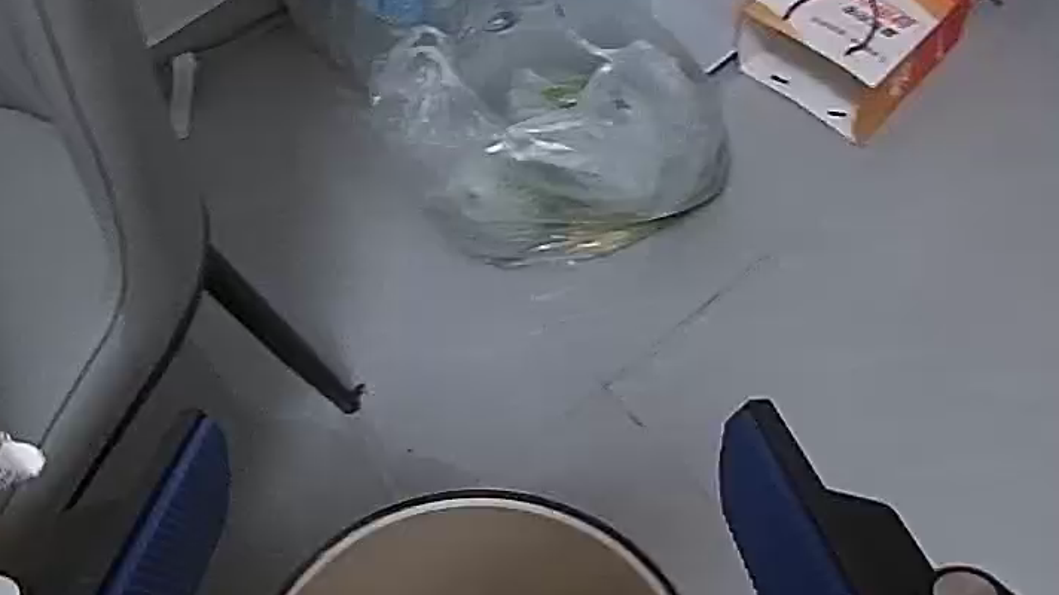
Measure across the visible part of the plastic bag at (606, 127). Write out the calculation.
Physical span: about 33.0 cm
Edges: (406, 156), (718, 111)
Span in the image = sqrt((718 - 406)^2 + (156 - 111)^2) = 315 px
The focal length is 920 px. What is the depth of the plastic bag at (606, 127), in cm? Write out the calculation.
Depth = focal length * physical span / span in the image = 920 * 33.0 / 315 = 96.4 cm
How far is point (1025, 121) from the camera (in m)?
1.024
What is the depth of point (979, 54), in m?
1.106
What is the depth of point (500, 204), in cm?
97.3
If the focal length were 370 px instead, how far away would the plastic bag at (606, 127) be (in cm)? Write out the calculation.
Depth = focal length * physical span / span in the image = 370 * 33.0 / 315 = 38.8 cm
